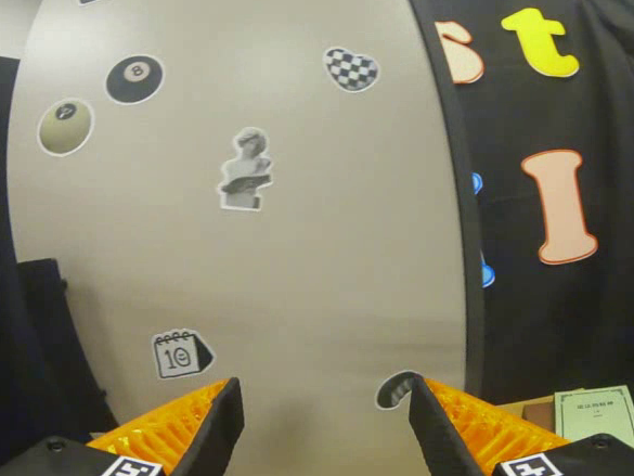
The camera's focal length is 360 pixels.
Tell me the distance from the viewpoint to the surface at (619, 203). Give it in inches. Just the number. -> 25.7
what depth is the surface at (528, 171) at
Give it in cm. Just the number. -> 71.5
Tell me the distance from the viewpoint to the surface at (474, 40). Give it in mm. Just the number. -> 730
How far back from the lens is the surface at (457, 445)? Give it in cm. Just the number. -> 8.5
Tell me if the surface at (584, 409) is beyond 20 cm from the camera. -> Yes.
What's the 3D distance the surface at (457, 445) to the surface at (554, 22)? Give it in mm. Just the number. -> 1216
